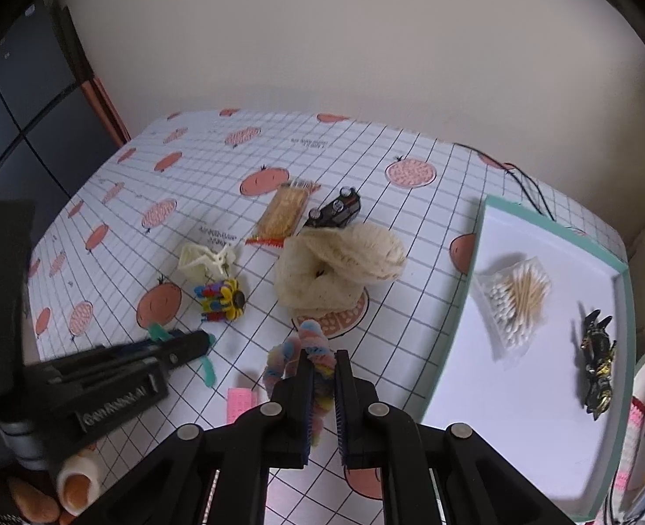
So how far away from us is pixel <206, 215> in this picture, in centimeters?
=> That's 34.4 centimeters.
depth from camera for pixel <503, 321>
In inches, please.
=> Close to 7.3 inches.
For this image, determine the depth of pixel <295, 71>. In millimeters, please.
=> It's 481 millimeters away.
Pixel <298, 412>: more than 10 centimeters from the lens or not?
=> No.
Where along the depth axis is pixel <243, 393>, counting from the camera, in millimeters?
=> About 186 millimeters.
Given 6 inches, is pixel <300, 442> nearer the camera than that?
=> Yes.
